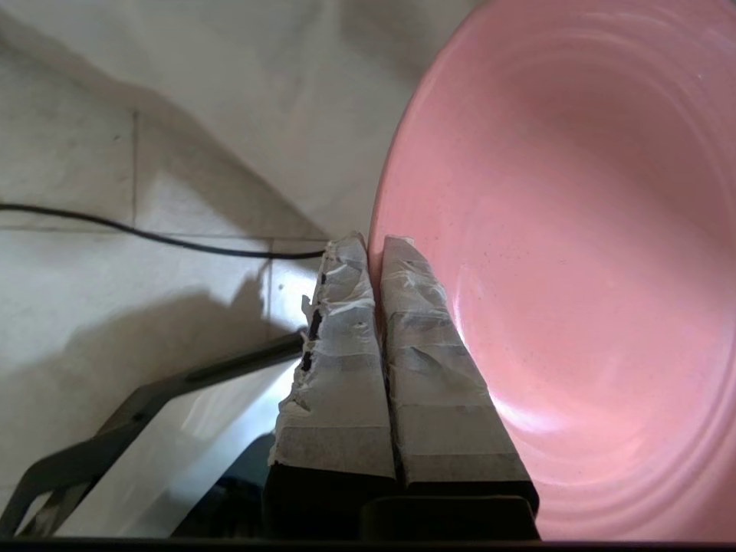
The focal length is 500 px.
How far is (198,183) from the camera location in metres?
0.657

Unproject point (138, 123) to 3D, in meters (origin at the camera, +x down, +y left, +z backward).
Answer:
(-0.196, 0.295, -0.623)

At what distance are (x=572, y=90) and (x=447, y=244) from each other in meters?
0.071

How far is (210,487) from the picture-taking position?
46.6cm

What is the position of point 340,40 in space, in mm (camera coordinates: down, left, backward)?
(-116, 14, -247)

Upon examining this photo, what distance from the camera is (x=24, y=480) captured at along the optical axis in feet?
1.379

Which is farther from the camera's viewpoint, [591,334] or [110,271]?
[110,271]

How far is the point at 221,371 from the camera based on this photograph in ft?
1.563

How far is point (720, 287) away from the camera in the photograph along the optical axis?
0.209 metres

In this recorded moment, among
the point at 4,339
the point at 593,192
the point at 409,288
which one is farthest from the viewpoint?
the point at 4,339

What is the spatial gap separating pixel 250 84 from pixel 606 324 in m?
0.222

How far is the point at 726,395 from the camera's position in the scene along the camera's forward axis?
0.204 m

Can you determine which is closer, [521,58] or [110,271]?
[521,58]

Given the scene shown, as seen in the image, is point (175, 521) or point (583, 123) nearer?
point (583, 123)

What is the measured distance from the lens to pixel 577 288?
189 mm

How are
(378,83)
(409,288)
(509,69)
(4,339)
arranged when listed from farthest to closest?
(4,339), (378,83), (509,69), (409,288)

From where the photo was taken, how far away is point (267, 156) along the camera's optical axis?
360 millimetres

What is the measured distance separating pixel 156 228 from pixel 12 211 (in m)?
0.168

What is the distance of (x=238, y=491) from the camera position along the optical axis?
1.591ft

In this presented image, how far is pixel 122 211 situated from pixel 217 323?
0.631 ft

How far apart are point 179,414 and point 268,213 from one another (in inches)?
12.84

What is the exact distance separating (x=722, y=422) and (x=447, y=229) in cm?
13.8

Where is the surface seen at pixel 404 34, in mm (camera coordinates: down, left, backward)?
(-121, -18, -252)
